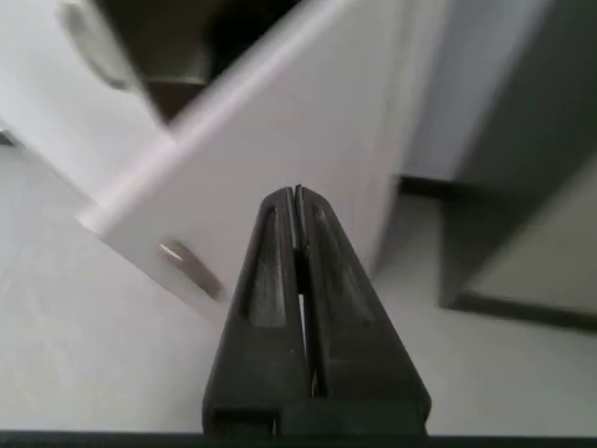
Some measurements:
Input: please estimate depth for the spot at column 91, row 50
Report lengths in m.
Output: 0.389
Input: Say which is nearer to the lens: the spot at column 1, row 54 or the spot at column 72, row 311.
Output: spot at column 1, row 54
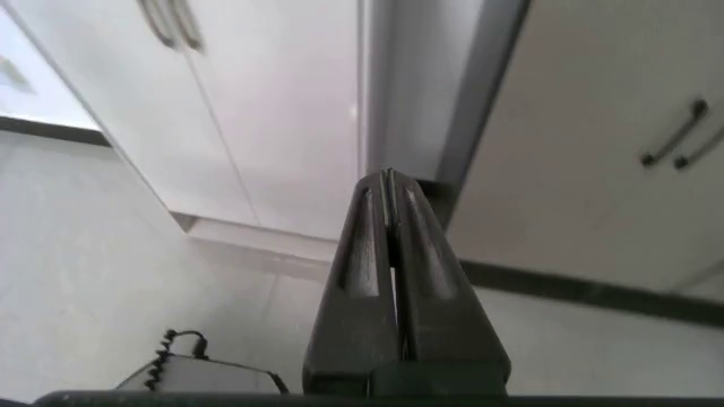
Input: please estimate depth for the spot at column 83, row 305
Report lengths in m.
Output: 0.992
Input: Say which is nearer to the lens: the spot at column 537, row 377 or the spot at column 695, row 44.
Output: spot at column 695, row 44
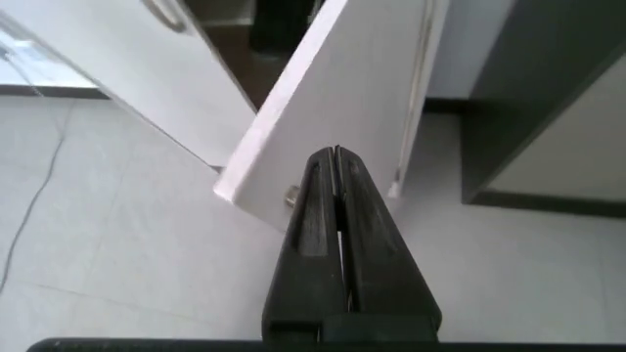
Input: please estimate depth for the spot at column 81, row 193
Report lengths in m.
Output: 1.221
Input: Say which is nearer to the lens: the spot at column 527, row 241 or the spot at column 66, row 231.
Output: spot at column 527, row 241
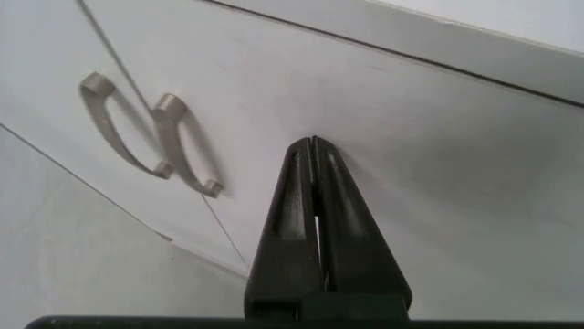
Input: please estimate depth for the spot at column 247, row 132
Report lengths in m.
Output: 0.158
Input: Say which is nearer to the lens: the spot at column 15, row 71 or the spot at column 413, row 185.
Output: spot at column 413, row 185
